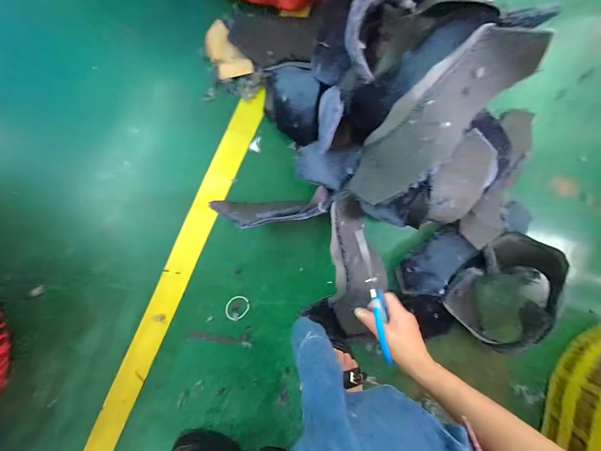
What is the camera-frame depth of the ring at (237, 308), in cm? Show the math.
Edges: (237, 295), (237, 321)
True size parallel to the image plane ≈ 4.9 cm
Size in the image = 321 - 295 = 26 px
Focal length ≈ 250 px
Distance from the camera = focal length · true size / size in the image = 250 · 4.9 / 26 = 47.1 cm
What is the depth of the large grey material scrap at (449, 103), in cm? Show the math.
Edges: (358, 198), (533, 29)
True size parallel to the image plane ≈ 36.0 cm
Size in the image = √((533 - 358)² + (198 - 29)²) = 243 px
Distance from the camera = focal length · true size / size in the image = 250 · 36.0 / 243 = 37.0 cm
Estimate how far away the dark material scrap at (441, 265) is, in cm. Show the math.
Edges: (460, 234), (403, 293)
True size parallel to the image plane ≈ 16.8 cm
Size in the image = √((460 - 403)² + (293 - 234)²) = 82 px
Distance from the camera = focal length · true size / size in the image = 250 · 16.8 / 82 = 51.2 cm
